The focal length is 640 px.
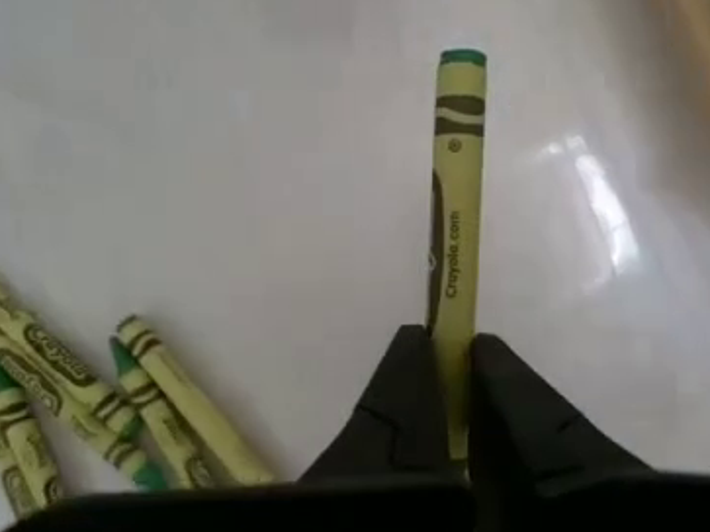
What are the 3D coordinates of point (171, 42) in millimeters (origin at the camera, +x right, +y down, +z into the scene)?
(-60, -73, 209)

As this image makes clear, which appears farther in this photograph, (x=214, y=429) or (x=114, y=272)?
(x=114, y=272)

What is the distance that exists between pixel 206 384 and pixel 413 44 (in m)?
0.122

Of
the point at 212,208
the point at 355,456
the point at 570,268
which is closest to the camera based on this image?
the point at 355,456

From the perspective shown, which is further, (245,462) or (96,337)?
(96,337)

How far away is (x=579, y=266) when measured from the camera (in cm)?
17.7

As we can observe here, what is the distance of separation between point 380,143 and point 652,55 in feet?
0.273

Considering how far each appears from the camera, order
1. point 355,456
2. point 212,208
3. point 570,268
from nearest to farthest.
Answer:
point 355,456
point 570,268
point 212,208

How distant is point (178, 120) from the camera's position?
0.206m

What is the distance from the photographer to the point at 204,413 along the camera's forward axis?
7.30 inches

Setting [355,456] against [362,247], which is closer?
[355,456]

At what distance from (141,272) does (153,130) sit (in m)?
0.046

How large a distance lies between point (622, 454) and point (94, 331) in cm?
17.9

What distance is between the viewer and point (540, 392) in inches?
3.12

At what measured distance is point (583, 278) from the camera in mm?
176

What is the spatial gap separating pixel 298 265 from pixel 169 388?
0.052 metres

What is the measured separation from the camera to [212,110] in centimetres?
20.4

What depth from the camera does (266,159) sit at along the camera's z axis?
0.199 metres

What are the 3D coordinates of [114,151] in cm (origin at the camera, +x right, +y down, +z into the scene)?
(-7.8, -3.7, 21.0)

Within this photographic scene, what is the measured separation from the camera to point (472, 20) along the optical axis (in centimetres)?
18.9

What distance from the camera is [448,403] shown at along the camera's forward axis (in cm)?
8.9

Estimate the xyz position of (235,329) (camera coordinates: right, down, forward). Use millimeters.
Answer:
(-36, 19, 197)
